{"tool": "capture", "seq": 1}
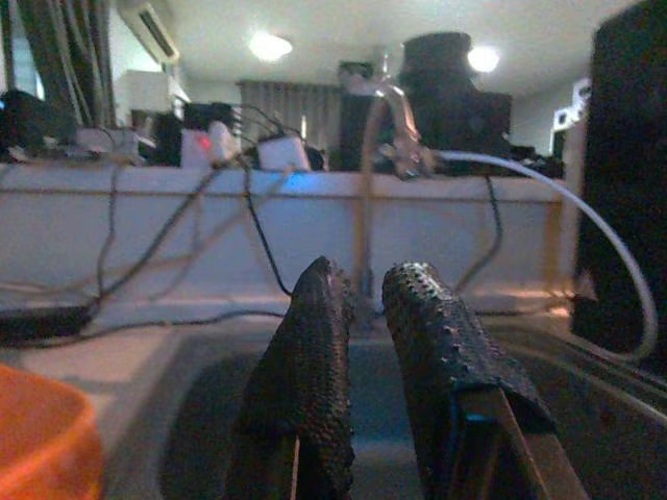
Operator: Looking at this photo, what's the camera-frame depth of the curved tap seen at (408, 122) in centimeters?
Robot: 43.1 cm.
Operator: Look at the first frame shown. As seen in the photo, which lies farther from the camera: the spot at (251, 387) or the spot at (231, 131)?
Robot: The spot at (231, 131).
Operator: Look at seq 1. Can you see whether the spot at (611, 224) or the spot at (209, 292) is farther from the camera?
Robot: The spot at (209, 292).
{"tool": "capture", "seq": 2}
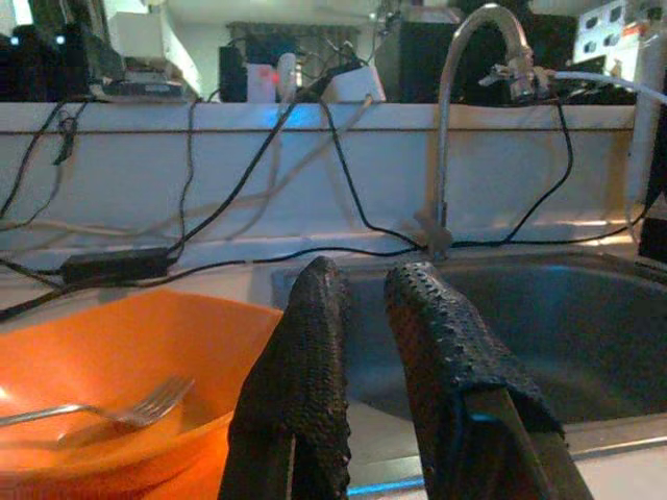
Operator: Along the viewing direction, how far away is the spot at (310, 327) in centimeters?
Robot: 7.4 cm.
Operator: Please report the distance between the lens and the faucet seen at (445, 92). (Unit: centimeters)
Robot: 57.3 cm.
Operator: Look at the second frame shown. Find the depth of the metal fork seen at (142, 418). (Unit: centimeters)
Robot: 25.2 cm.
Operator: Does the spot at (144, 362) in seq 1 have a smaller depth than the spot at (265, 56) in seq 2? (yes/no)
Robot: Yes.
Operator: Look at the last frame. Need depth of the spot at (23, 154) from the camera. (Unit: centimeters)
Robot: 53.2 cm.
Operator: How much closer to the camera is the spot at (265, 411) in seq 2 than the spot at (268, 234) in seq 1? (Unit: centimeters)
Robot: 55.5 cm.
